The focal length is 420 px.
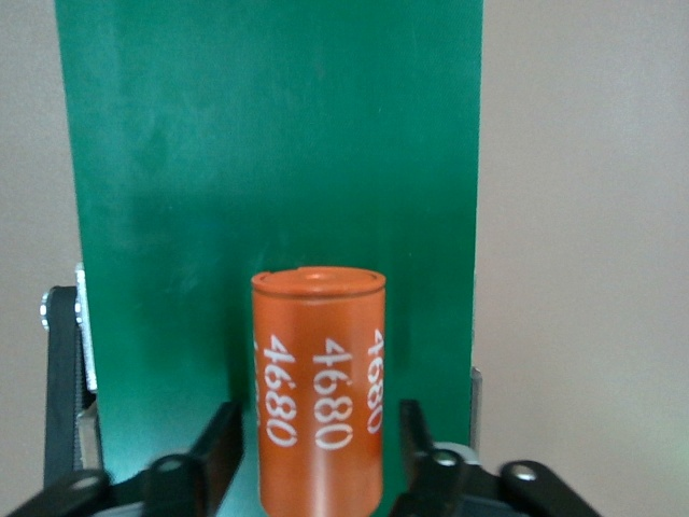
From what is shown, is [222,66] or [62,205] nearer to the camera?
[222,66]

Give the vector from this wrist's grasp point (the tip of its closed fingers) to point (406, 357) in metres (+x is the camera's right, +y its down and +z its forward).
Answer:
(0.034, -0.024, 0.008)

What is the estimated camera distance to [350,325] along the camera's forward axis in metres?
0.118

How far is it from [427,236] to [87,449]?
5.97 inches

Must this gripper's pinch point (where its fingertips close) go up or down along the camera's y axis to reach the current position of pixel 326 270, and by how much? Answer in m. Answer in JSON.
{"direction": "up", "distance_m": 0.060}

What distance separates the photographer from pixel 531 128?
253 mm

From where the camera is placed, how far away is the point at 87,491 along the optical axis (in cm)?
10.0

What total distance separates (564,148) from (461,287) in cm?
14.9

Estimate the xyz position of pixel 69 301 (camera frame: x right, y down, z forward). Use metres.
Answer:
(-0.117, 0.016, 0.174)

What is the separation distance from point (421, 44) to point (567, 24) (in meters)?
0.155

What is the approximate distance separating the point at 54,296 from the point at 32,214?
0.174 ft

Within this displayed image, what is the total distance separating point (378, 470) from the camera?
0.133 metres

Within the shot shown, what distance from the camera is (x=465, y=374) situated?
7.04 inches

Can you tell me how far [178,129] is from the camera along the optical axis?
0.141m

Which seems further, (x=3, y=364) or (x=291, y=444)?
(x=3, y=364)

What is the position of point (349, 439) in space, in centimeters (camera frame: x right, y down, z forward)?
(0.0, 5.2, 12.2)

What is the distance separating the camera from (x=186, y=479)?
10.7 cm

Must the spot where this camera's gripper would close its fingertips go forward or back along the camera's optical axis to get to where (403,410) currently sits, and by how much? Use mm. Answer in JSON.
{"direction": "back", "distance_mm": 18}

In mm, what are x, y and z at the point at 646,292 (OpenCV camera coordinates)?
(208, 20, 289)

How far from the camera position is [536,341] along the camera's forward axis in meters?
0.273

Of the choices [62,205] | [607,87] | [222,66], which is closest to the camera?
[222,66]

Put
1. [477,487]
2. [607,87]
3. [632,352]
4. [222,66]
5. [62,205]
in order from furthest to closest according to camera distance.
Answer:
1. [632,352]
2. [607,87]
3. [62,205]
4. [222,66]
5. [477,487]

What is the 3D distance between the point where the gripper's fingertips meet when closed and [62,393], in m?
0.106

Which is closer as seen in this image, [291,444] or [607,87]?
[291,444]

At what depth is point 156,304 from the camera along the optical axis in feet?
0.491

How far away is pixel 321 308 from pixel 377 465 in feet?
0.189

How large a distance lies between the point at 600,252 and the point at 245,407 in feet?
0.805
